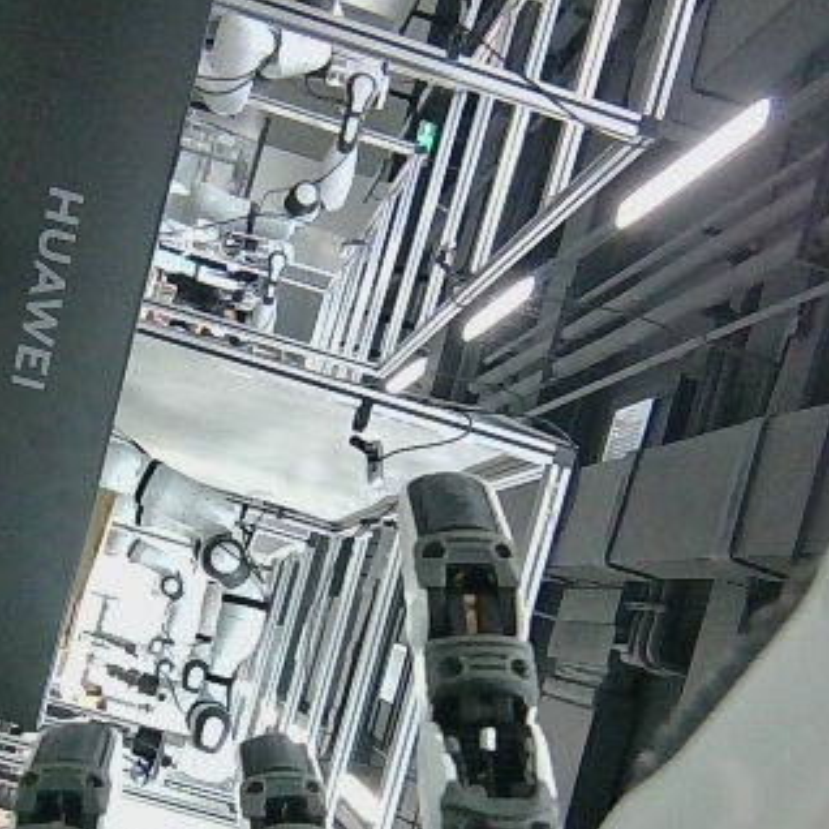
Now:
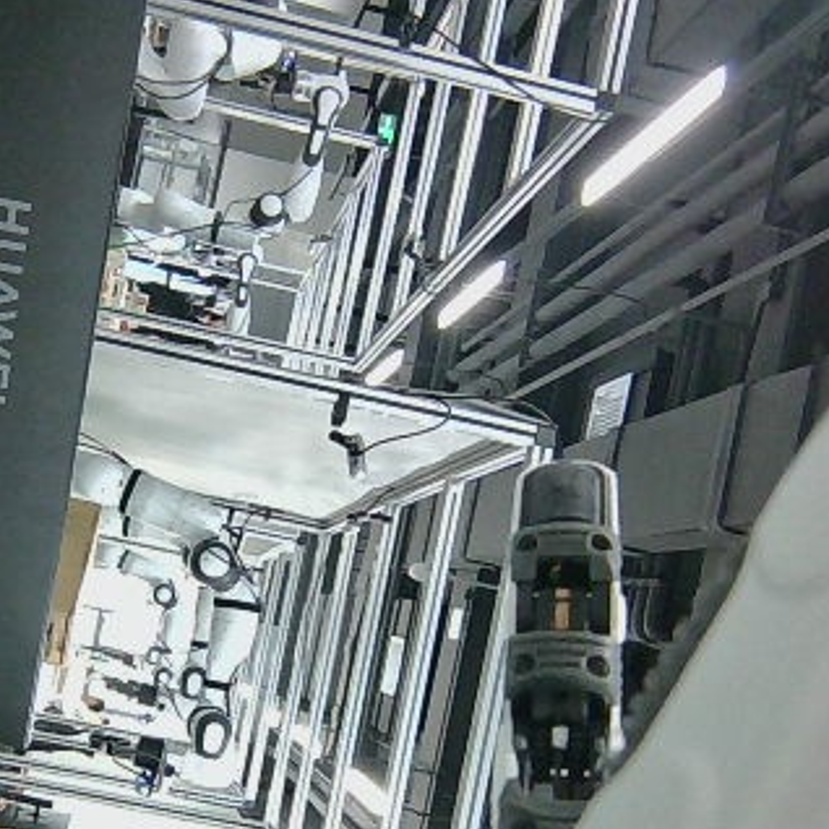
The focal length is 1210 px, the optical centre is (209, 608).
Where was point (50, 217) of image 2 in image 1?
[102, 211]
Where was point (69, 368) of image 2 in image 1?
[109, 360]
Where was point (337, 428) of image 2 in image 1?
[358, 433]
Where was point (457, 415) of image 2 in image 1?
[477, 429]
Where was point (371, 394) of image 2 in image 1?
[392, 402]
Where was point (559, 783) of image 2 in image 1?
moved
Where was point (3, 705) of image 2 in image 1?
[21, 683]
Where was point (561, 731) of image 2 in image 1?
moved
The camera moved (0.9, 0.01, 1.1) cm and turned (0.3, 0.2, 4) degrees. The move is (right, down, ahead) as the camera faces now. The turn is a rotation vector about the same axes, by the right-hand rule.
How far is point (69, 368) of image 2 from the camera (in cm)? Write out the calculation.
Match in image 1: (109, 360)
Lens distortion: small
Without the rotation = (109, 360) rotated by (-0.3, -0.2, -4) degrees = (88, 374)
Parallax in x = 88 - 69 = 19 px
Pixels from centre = 88 - 209 = -121 px
Depth = (focal length × move right - pixels from centre × move ahead) / parallax = (1210 × 0.9 - (-121) × 1.1) / 19 = (1089 - (-133.1)) / 19 = 1222.1 / 19 = 64.3 cm
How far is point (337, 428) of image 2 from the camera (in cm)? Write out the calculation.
Match in image 1: (358, 433)
Lens distortion: small
Without the rotation = (358, 433) rotated by (-0.3, -0.2, -4) degrees = (341, 430)
Parallax in x = 341 - 337 = 4 px, too small to triangulate
Depth ≈ 226.1 cm
